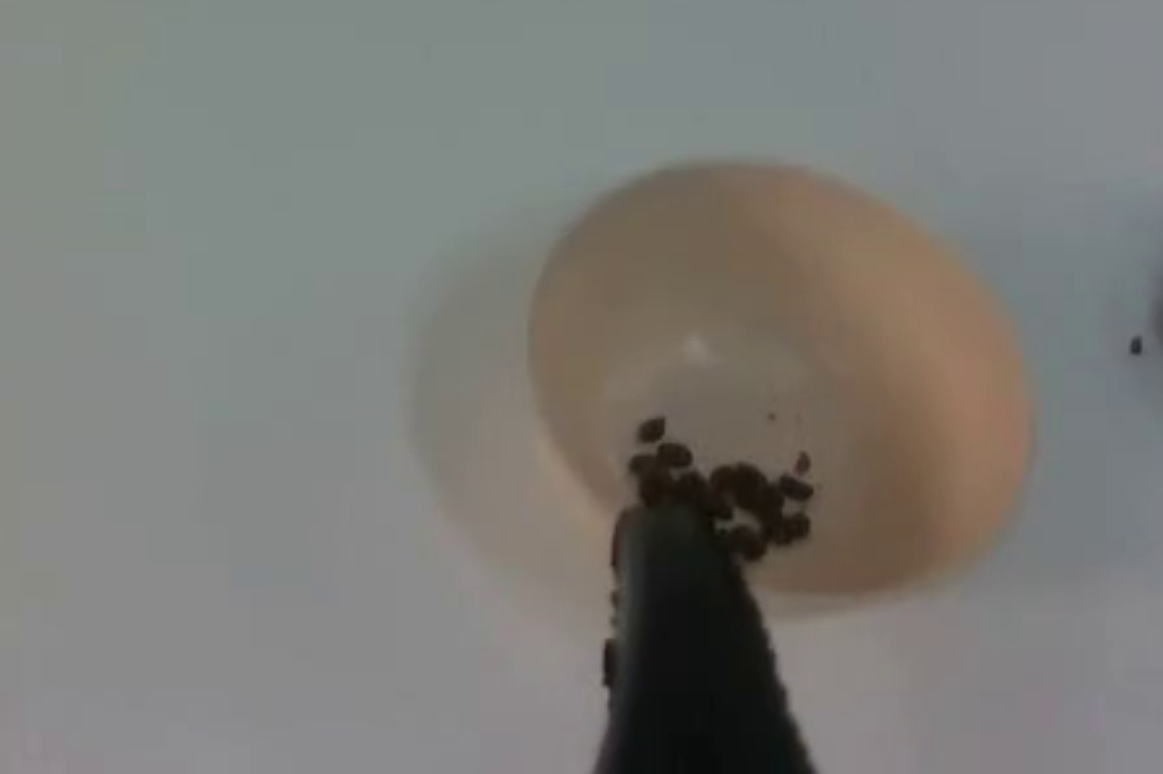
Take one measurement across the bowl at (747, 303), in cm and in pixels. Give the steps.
Actual size ≈ 14.4 cm
Edges: (539, 290), (1029, 468)
Apparent size = sqrt((1029 - 539)^2 + (468 - 290)^2) = 521 px
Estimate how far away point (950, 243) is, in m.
0.575
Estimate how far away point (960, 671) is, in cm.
48.5
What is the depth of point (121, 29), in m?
0.606
